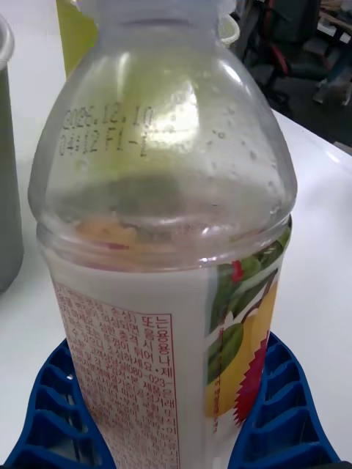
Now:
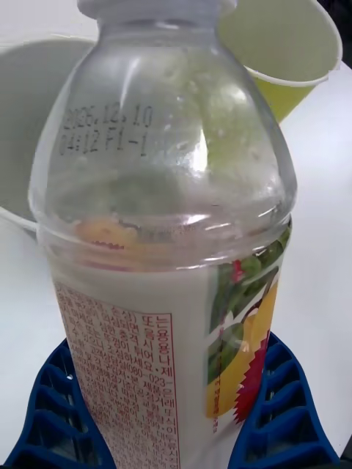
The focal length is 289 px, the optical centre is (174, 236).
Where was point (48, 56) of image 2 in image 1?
out of view
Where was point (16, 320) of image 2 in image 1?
out of view
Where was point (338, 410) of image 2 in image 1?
out of view
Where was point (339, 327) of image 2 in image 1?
[318, 380]
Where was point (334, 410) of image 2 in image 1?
out of view
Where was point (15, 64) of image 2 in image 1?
out of view
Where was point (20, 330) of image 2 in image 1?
out of view
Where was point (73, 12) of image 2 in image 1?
out of view
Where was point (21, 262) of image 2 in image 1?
out of view
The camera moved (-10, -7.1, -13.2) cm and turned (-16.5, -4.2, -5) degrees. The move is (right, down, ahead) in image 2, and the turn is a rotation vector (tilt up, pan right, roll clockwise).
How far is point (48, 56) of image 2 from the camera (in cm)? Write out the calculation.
Match in image 1: out of view, so can't triangulate
Estimated depth ≈ 27.6 cm
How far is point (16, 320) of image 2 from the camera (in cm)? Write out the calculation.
Match in image 1: out of view, so can't triangulate
Estimated depth ≈ 37.2 cm
